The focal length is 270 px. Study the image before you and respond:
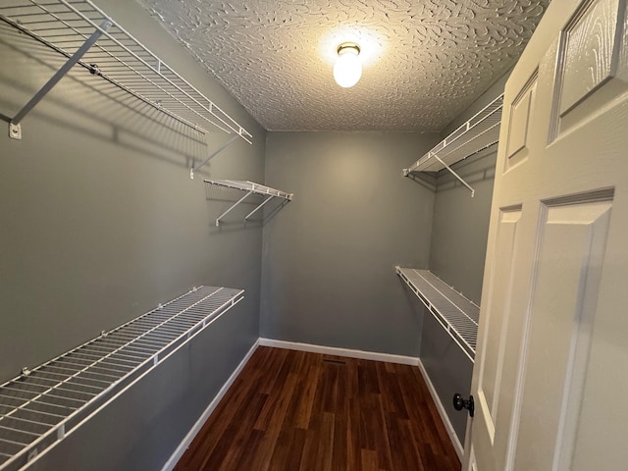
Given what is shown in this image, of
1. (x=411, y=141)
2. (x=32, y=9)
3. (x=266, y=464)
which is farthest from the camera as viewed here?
(x=411, y=141)

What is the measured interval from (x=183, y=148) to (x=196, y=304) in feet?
2.75

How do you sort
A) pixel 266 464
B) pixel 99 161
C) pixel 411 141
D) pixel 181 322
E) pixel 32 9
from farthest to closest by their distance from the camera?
1. pixel 411 141
2. pixel 266 464
3. pixel 181 322
4. pixel 99 161
5. pixel 32 9

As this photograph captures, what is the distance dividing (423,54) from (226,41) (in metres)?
0.95

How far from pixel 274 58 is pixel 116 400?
1.74 meters

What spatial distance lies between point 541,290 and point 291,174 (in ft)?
7.84

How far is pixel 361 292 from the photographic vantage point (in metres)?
2.72

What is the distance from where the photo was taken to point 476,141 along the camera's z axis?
1.56m

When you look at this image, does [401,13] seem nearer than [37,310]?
No

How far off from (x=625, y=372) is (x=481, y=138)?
1507 millimetres

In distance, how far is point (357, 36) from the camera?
47.0 inches

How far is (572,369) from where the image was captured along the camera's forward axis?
393 mm

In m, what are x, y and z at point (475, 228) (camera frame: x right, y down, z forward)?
(1.00, -0.05, 1.65)

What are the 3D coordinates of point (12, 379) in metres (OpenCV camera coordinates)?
(-0.85, 0.40, 0.75)

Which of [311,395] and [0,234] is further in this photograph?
[311,395]

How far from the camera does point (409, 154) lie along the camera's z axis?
2.52 metres

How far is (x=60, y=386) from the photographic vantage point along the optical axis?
769 mm

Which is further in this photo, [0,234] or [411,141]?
[411,141]

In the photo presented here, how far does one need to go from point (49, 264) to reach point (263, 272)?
204 centimetres

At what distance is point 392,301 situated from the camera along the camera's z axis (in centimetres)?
268

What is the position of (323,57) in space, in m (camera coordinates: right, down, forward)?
(0.05, -0.91, 1.36)

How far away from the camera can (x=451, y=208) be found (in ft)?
6.88

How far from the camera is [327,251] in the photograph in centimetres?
272
